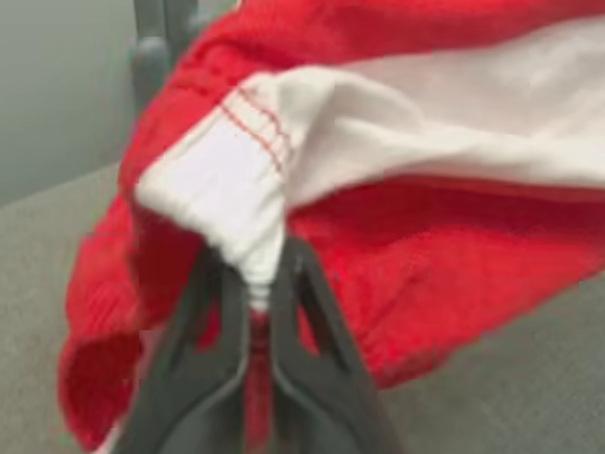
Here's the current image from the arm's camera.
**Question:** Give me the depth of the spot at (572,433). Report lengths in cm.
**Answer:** 29.6 cm

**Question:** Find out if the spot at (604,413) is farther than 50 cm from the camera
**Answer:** no

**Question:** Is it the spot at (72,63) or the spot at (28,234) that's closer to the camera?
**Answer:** the spot at (28,234)

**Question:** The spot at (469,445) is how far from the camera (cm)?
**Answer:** 28.7 cm

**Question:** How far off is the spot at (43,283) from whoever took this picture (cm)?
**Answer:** 31.5 cm

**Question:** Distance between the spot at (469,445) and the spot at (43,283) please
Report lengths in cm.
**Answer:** 18.5 cm

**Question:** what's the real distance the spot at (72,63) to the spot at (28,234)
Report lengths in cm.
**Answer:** 30.0 cm

